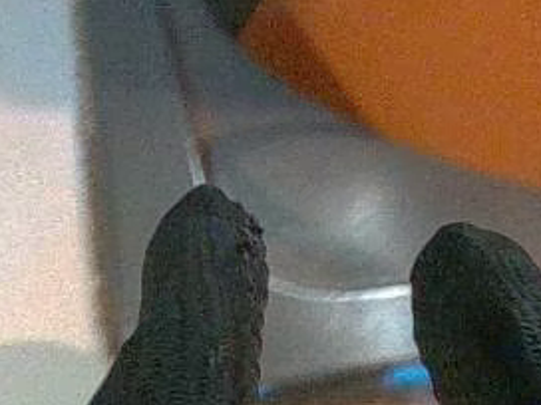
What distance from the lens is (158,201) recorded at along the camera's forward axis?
157mm

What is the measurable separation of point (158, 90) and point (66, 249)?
2.07 inches

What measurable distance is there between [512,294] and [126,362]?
3.8 cm

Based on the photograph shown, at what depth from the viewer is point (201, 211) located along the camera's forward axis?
9.7 centimetres

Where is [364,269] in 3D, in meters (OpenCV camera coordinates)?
(0.017, 0.012, 0.146)

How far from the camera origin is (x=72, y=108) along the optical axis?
0.613 ft

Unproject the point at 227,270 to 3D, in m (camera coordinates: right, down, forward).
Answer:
(-0.005, 0.007, 0.087)

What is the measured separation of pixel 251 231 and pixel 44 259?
63 millimetres

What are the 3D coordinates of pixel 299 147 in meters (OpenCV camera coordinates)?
(0.006, -0.012, 0.177)

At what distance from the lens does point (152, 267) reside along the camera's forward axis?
0.088 meters

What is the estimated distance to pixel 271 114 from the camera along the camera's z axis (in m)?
0.187

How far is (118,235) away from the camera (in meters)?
0.151

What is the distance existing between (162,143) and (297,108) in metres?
0.036

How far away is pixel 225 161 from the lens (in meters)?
0.169

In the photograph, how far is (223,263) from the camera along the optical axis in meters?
0.087

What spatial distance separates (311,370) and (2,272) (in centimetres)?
6.1

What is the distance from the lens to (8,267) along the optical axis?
5.81 inches

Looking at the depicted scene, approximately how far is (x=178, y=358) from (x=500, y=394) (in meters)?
0.030
